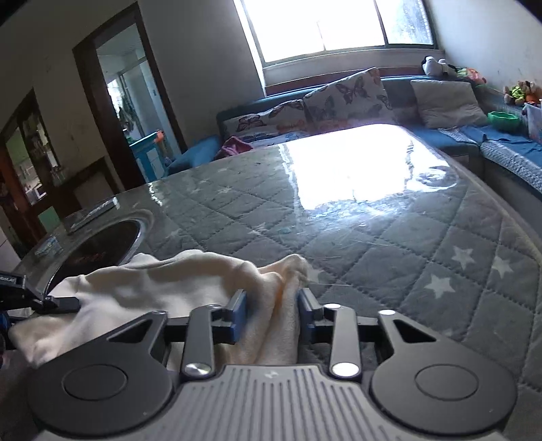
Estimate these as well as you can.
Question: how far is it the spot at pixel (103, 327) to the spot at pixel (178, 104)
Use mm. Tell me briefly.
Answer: approx 2151mm

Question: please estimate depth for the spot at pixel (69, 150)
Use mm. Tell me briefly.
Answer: Depth: 1981mm.

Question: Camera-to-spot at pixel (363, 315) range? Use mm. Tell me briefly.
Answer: Roughly 148mm.

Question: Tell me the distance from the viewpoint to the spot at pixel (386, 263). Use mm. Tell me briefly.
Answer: Roughly 178mm from the viewpoint.

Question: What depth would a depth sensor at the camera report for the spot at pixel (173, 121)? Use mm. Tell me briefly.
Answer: Roughly 1927mm from the viewpoint.

